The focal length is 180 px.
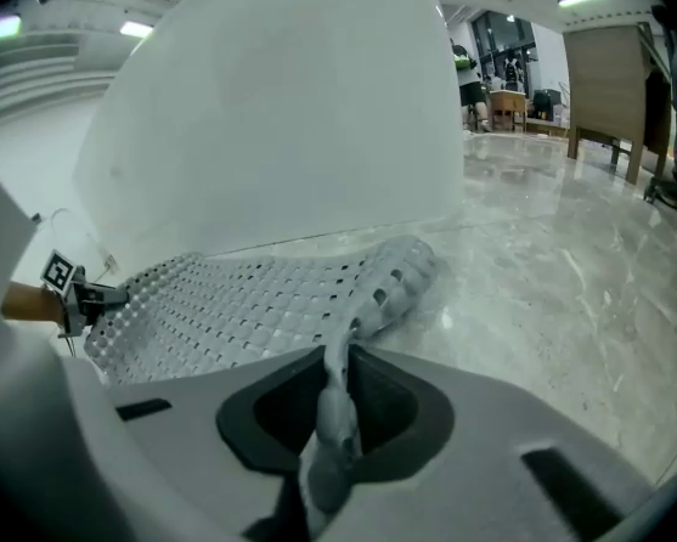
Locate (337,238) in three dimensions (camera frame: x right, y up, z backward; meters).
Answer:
(-0.002, 0.059, -0.333)

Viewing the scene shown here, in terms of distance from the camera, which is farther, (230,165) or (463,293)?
(230,165)

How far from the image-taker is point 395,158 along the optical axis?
262mm

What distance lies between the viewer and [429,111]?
0.688 feet

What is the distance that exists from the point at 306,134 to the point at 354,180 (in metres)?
0.112

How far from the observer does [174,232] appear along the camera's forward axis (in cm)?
40.4

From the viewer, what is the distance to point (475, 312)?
154mm

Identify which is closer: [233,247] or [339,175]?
[339,175]

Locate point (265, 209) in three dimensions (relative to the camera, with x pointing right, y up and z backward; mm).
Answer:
(-146, 121, -339)

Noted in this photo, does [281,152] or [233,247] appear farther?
[233,247]

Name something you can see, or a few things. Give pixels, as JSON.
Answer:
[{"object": "wooden cabinet", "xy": [604, 84]}, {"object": "mat", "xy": [264, 298]}]

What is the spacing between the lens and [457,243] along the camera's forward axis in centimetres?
23.7

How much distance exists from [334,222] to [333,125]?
170 mm

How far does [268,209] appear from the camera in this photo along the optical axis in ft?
1.111

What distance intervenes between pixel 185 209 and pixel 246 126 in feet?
0.855

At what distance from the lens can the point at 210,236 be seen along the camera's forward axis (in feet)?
1.294

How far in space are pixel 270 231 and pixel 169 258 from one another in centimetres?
40.9

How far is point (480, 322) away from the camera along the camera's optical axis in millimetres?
145
